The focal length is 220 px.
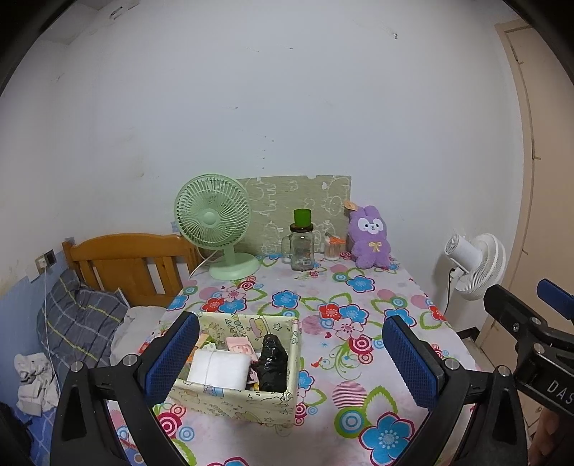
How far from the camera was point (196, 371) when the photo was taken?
260 mm

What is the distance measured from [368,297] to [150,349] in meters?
0.543

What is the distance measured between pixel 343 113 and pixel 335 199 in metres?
0.316

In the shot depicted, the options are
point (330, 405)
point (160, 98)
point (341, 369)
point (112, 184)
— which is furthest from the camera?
point (112, 184)

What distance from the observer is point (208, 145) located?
26.47 inches

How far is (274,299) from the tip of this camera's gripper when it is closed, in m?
0.444

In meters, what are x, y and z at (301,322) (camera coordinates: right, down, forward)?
(0.027, 0.161, 0.474)

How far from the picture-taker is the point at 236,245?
2.694 ft

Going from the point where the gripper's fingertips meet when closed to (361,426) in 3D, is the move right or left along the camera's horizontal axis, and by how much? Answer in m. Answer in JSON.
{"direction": "right", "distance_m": 0.106}

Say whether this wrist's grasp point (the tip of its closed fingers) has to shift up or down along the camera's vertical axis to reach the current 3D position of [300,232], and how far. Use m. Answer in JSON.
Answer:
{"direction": "up", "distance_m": 0.089}

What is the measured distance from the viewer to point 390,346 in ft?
0.315

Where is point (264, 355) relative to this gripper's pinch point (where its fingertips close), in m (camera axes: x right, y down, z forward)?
(-0.038, 0.123, 0.176)

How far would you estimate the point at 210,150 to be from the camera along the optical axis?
0.679 meters

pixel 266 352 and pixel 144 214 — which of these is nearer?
pixel 266 352

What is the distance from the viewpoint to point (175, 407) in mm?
263

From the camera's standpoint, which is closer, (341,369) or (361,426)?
(361,426)

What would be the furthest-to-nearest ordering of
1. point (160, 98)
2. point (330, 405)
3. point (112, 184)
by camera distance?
point (112, 184), point (160, 98), point (330, 405)

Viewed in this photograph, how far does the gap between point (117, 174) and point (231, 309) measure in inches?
30.29

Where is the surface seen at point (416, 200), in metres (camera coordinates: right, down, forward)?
(0.498, -0.196, 0.746)

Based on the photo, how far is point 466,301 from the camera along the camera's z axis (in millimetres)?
968

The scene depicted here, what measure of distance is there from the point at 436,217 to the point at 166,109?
115.1cm

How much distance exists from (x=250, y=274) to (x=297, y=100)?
1.980 ft

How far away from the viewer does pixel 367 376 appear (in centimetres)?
32.3

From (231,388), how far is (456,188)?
1021mm

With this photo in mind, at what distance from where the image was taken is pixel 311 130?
2.162 ft

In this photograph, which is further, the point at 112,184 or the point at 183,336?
the point at 112,184

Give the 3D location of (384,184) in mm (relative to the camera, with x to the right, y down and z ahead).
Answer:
(345, -242, 727)
